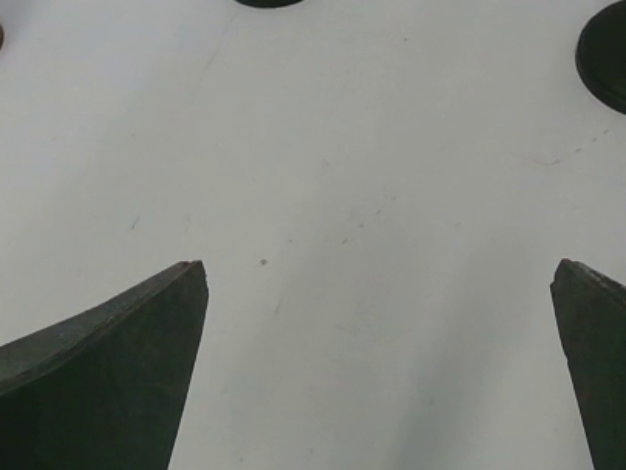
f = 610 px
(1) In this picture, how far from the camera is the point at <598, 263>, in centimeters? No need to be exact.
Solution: 37 cm
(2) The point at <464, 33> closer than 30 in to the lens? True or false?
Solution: true
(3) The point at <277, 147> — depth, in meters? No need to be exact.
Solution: 0.46 m
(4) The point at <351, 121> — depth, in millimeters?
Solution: 458 mm
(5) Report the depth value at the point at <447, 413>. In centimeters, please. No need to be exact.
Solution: 35 cm
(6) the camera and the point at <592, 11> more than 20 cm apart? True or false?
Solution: true
